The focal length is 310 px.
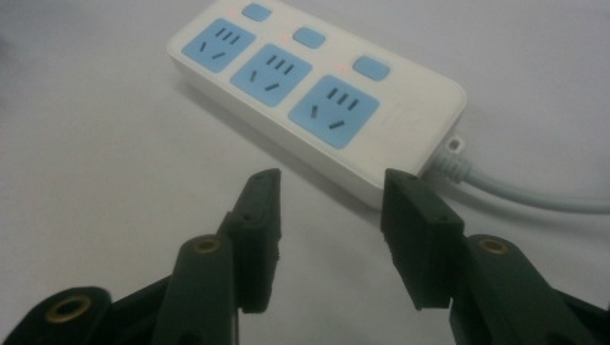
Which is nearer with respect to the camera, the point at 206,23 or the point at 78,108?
the point at 206,23

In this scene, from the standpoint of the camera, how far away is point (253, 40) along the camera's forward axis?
18.2cm

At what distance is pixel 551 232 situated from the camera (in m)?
0.147

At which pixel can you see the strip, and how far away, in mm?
[317,92], 160 mm

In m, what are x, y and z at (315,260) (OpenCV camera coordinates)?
(0.006, 0.044, 0.154)

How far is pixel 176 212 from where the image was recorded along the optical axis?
174mm

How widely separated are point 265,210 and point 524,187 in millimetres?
146

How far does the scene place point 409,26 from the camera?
8.38 inches

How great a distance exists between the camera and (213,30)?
0.622ft

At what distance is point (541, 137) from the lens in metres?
0.169

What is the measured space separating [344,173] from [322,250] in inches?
1.62

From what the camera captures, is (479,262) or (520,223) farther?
(520,223)

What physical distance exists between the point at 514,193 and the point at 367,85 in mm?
85

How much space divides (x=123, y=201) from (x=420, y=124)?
16.7cm

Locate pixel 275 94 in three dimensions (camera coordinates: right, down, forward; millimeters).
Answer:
(-15, -41, 163)

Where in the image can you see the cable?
(531, 196)

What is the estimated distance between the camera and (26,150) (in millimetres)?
204

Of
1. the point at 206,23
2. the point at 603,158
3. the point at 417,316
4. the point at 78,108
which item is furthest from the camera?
the point at 78,108

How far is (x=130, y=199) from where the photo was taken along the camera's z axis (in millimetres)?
180
